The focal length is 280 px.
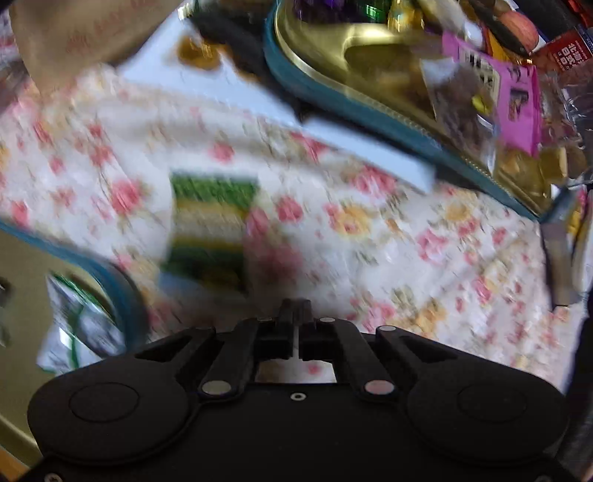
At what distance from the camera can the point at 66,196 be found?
136 millimetres

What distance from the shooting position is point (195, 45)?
0.144m

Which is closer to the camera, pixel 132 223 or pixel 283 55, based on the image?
pixel 283 55

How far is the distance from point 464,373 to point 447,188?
156mm

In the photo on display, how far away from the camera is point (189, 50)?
14.3cm

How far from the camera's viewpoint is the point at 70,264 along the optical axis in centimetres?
13.3

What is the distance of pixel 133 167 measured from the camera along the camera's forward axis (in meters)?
0.146

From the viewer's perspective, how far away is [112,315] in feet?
0.442

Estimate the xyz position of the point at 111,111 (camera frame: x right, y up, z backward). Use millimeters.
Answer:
(-112, 78, -124)

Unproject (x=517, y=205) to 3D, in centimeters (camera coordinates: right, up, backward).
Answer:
(18.5, 3.0, -17.9)

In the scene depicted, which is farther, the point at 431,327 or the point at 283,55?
the point at 431,327

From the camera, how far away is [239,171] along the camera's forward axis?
163 millimetres

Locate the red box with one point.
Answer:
(563, 51)

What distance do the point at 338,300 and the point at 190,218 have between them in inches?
4.10

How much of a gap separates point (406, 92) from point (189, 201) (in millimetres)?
146

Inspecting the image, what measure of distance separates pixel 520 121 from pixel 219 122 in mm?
216

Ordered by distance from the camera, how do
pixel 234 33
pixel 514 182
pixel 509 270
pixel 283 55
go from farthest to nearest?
pixel 509 270 > pixel 514 182 > pixel 234 33 > pixel 283 55

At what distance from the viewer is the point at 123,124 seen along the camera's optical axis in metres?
0.129
